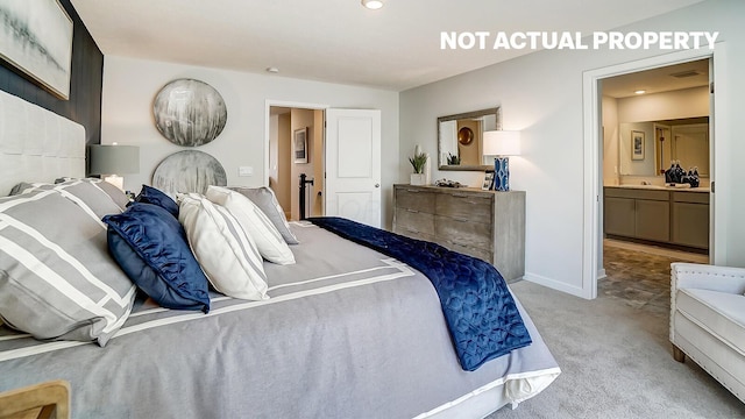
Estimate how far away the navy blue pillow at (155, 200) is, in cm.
183.0
